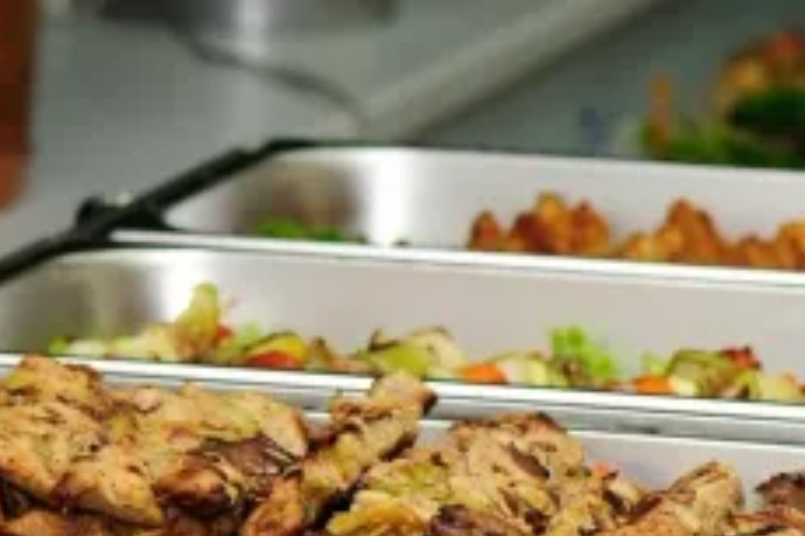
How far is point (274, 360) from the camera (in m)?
3.370
